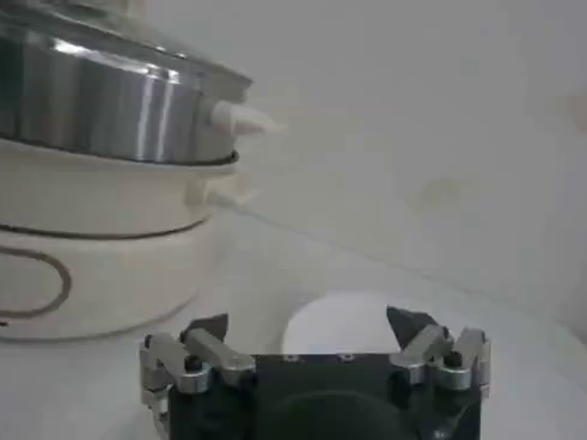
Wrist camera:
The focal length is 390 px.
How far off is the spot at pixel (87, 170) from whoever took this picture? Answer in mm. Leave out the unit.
243
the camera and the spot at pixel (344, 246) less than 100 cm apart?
Yes.
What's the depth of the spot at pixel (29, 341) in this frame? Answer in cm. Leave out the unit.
28.7
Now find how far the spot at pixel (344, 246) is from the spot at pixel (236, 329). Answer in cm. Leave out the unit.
32.9
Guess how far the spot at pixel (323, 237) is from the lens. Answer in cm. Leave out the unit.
66.9
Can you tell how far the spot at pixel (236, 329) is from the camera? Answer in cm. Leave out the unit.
37.4
